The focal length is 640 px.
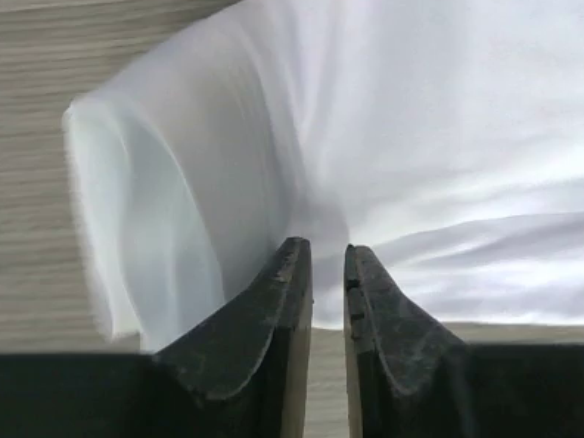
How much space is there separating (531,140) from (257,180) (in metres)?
0.068

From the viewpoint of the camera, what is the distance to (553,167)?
156mm

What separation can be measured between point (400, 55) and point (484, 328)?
0.083 meters

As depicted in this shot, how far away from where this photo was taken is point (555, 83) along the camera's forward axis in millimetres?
149

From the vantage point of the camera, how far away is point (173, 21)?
0.159m

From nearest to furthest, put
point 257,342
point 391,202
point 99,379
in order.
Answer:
1. point 99,379
2. point 257,342
3. point 391,202

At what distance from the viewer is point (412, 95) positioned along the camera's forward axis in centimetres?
15.2

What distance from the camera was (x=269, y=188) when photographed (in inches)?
6.16

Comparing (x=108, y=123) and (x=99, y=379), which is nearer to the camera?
(x=99, y=379)

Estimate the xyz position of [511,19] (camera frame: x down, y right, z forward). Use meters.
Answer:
(-0.047, 0.051, 0.144)

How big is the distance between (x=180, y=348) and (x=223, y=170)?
6.5cm

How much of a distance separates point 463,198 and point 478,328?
1.67 inches

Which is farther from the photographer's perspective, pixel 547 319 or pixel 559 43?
pixel 547 319

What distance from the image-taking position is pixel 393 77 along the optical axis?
151 mm

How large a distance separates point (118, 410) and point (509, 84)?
0.446ft

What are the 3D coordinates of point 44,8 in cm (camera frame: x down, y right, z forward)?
(-5.3, -6.2, 16.1)

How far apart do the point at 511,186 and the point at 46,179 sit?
125mm

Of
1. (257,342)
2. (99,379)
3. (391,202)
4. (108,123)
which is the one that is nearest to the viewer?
(99,379)

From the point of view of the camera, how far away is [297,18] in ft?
0.493

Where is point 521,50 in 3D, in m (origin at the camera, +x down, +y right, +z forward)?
(-0.040, 0.055, 0.146)

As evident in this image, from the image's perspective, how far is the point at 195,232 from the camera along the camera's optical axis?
147mm

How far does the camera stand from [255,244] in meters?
0.154

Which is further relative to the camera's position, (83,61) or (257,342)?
(83,61)
